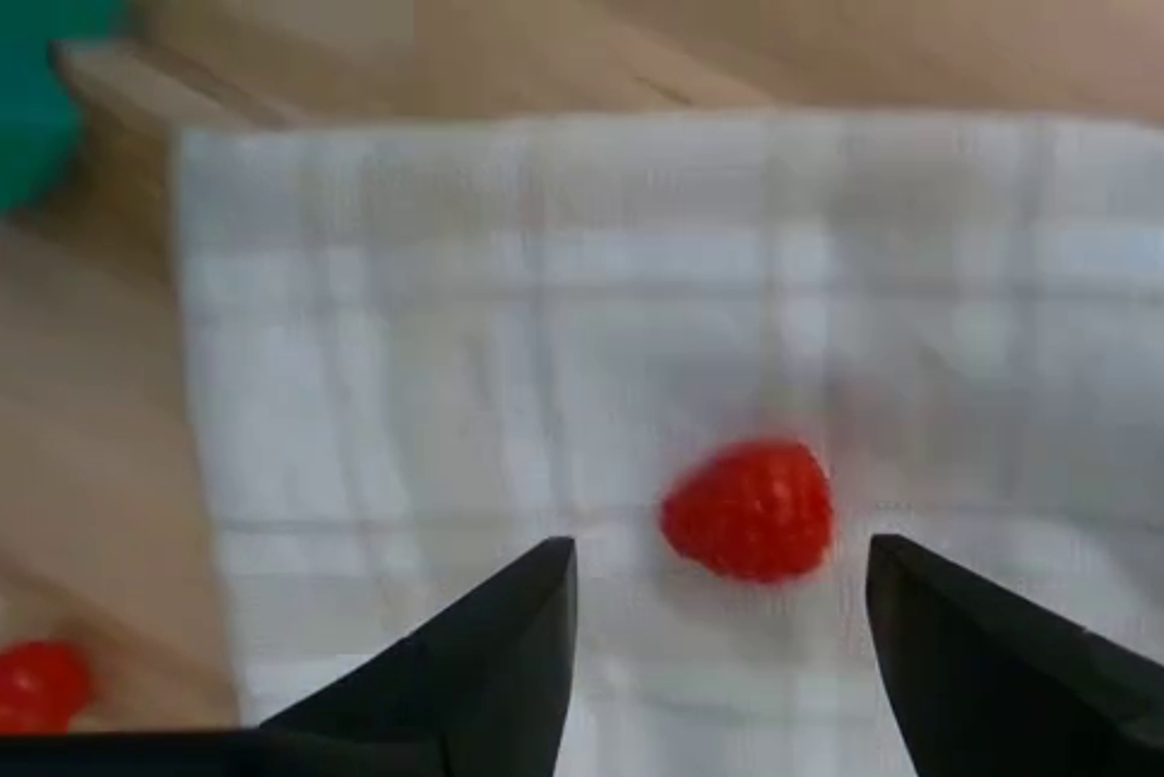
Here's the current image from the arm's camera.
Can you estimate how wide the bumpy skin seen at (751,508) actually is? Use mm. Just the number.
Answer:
28
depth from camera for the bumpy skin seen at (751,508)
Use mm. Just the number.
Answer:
122
